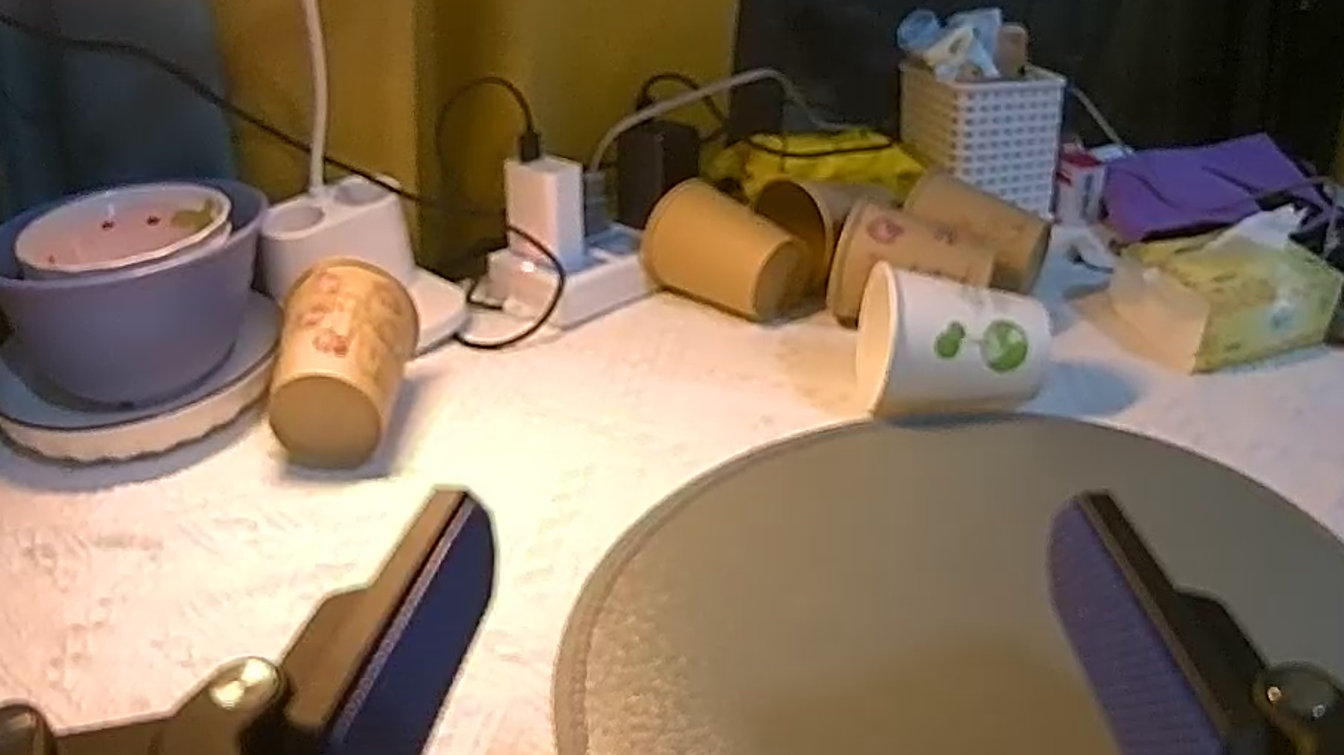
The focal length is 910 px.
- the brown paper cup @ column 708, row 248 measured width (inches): 2.4
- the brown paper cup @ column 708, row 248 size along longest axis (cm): 9.4
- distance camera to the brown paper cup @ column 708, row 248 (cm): 51.6
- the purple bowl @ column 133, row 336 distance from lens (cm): 33.5
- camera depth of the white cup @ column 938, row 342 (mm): 402
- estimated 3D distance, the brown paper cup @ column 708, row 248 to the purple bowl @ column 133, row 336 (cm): 31.3
